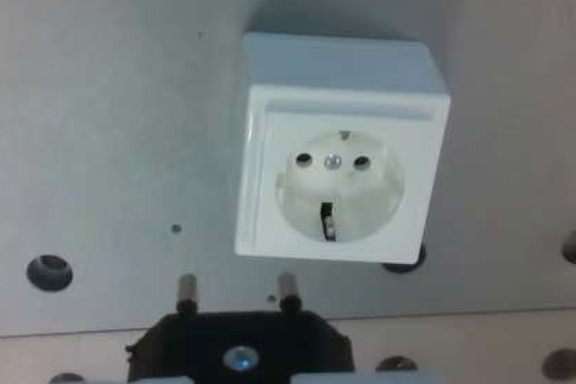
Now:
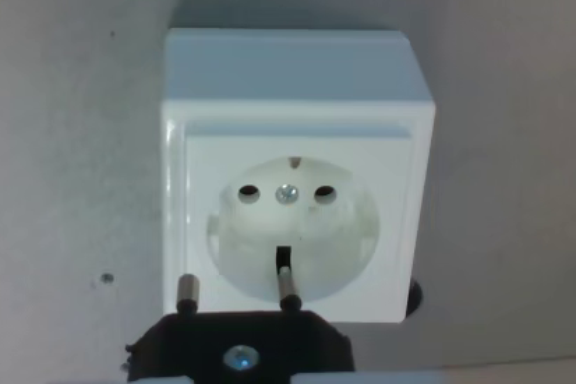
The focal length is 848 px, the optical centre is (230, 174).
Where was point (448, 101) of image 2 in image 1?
[459, 97]
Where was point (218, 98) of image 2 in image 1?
[291, 85]
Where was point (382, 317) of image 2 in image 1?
[400, 259]
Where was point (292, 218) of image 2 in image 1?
[335, 181]
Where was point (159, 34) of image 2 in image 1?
[237, 36]
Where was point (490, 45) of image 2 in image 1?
[490, 56]
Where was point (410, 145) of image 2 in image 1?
[431, 127]
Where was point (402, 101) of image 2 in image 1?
[427, 93]
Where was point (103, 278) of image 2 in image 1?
[173, 229]
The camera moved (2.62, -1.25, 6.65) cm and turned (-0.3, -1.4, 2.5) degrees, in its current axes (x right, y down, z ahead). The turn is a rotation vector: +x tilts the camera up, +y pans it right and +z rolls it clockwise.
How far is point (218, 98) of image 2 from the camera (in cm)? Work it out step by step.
Match in image 1: (291, 85)
Lens distortion: small
With the camera's turn undone = (291, 85) rotated by (0.3, 1.4, -2.5) degrees = (308, 77)
Disparity in x = 308 − 218 = 90 px
Pixels from centre = 308 − 230 = 78 px
Depth = (focal length × move right − pixels from centre × move ahead) / disparity = (848 × 2.62 − 78 × 6.65) / 90 = (2221.76 − 518.7) / 90 = 1703.06 / 90 = 18.9 cm
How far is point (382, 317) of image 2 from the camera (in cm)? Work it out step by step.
Match in image 1: (400, 259)
Lens distortion: small
With the camera's turn undone = (400, 259) rotated by (0.3, 1.4, -2.5) degrees = (425, 247)
Disparity in y = 247 − 317 = -70 px
Pixels from centre = 247 − 174 = 73 px
Depth = (focal length × move down − pixels from centre × move ahead) / disparity = (848 × (-1.25) − 73 × 6.65) / (-70) = (-1060 − 485.45) / (-70) = -1545.45 / (-70) = 22.1 cm
